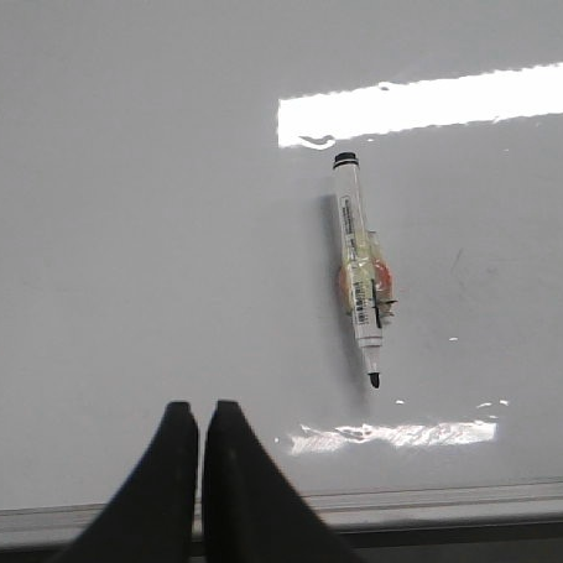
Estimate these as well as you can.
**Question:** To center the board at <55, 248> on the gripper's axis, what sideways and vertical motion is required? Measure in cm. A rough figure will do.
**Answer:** To line the gripper up with the board at <55, 248> in its own frame, it should move 9 cm to the left and 5 cm down.

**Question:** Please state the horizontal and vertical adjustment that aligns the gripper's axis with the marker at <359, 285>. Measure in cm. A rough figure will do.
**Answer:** You'd move 9 cm to the right and 5 cm down.

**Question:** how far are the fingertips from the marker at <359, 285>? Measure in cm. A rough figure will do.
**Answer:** Close to 24 cm.

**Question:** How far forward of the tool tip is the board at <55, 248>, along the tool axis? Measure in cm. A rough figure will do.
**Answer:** 27 cm along the approach axis.

